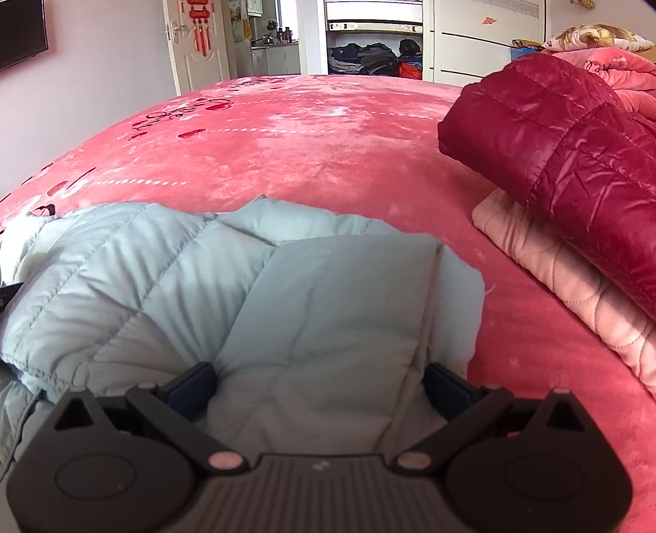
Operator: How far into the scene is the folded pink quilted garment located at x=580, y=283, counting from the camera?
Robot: It's about 17.4 centimetres away.
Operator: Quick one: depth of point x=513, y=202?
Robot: 22.6 centimetres or so.
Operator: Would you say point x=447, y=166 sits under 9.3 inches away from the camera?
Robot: No.
